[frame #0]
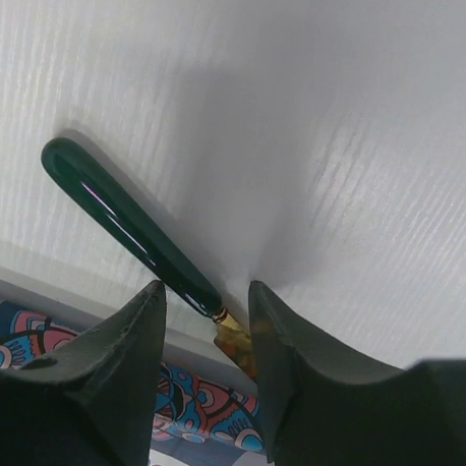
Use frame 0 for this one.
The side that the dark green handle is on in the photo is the left.
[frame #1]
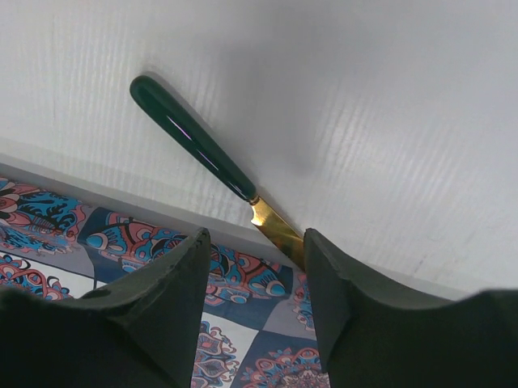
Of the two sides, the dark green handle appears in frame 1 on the left.
